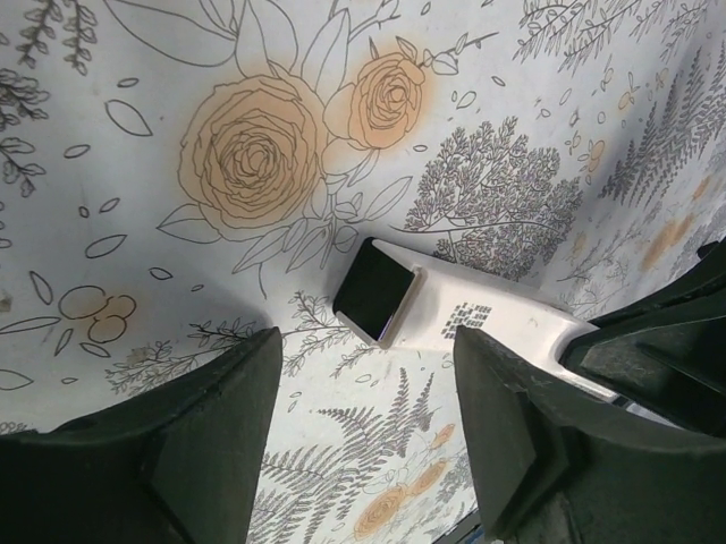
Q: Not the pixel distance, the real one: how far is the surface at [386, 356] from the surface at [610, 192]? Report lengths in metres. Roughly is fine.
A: 0.16 m
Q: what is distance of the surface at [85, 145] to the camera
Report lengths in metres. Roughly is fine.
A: 0.09 m
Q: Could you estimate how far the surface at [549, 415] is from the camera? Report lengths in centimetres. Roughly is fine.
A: 8 cm
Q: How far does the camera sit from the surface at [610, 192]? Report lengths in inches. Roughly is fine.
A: 10 in
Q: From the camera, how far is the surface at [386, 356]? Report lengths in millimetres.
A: 201 mm
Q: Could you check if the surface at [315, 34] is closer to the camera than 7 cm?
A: no
